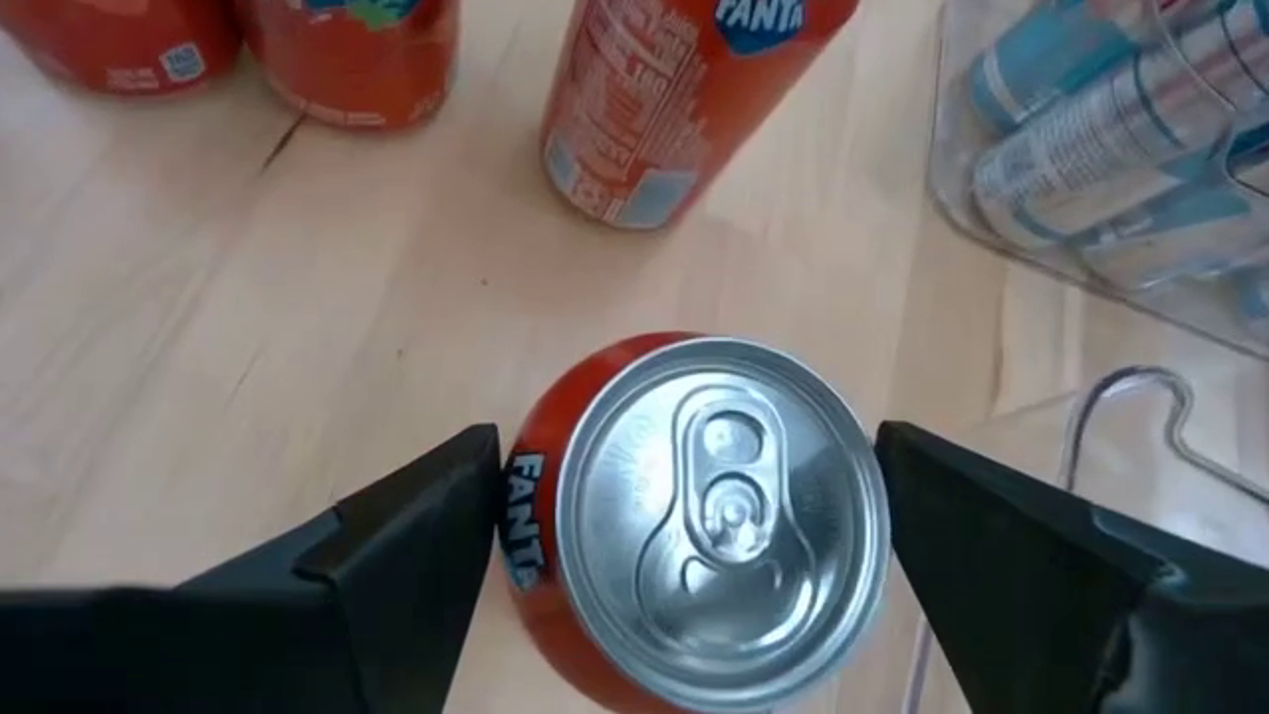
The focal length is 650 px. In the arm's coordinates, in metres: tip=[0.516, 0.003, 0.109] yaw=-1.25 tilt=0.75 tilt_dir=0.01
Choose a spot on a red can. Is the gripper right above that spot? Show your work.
Red can: pixel (692, 520)
Going straight down, the gripper lands at: (688, 466)
Error right in the picture: about -0.007 m
Error up in the picture: about -0.011 m
Picture right, in the arm's axes = (cos(yaw), sin(yaw)) = (cos(-1.25), sin(-1.25)) = (0.315, -0.949)
Picture up, in the arm's axes = (-sin(yaw), cos(yaw)) = (0.949, 0.315)
Move = error right * picture right + error up * picture up = -0.007 * (0.315, -0.949) + (-0.011) * (0.949, 0.315) = (-0.013, 0.003) m
Target = tip + move = (0.516, 0.003) + (-0.013, 0.003) = (0.503, 0.006) m
Distance to move = sqrt((-0.013)^2 + 0.003^2) = 0.013 m
Lined up (within 0.02 m)? 0.013 < 0.02, so yes
